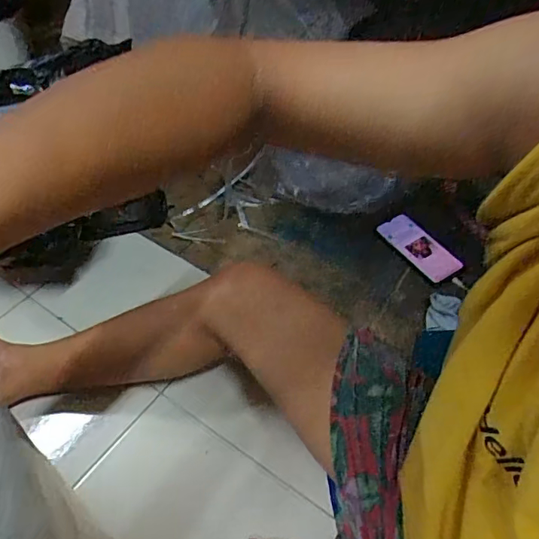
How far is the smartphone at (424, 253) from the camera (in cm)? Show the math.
Edges: (387, 221), (451, 276)
Physical size parallel to the image plane ≈ 14.8 cm
Apparent size = √((451 - 387)² + (276 - 221)²) = 84 px
Focal length ≈ 500 px
Distance from the camera = focal length · physical size / apparent size = 500 · 14.8 / 84 = 88.1 cm
